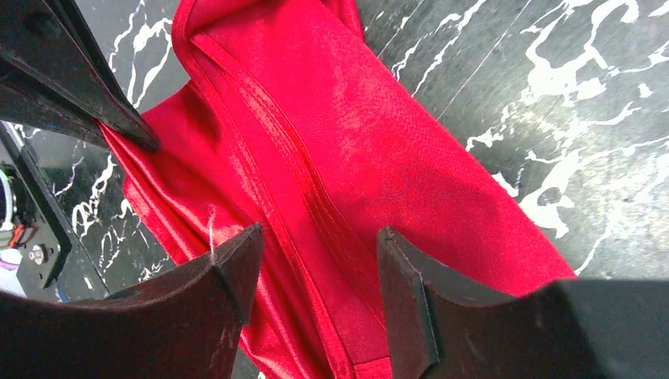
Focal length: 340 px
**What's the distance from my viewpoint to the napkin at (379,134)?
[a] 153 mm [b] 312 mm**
a

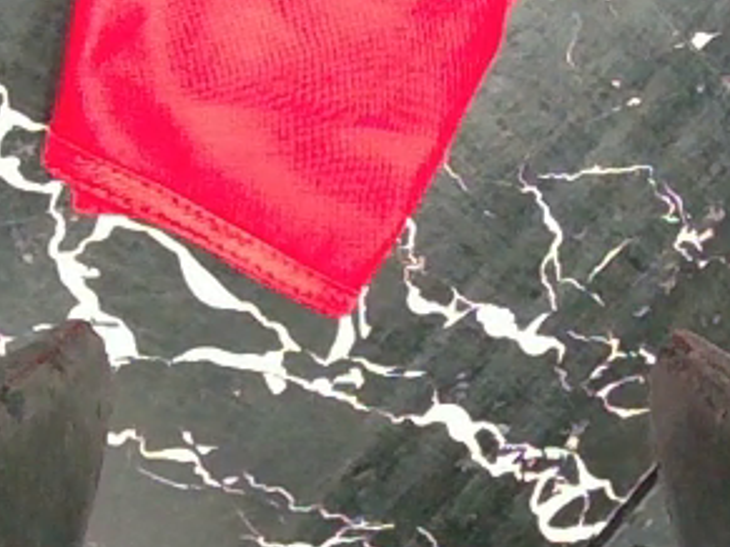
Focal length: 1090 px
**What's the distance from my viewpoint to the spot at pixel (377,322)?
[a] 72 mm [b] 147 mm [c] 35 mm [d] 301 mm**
d

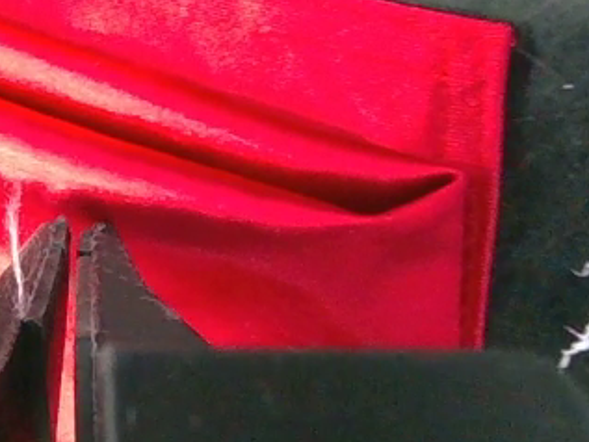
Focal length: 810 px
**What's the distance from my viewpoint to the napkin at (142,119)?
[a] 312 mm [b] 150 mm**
b

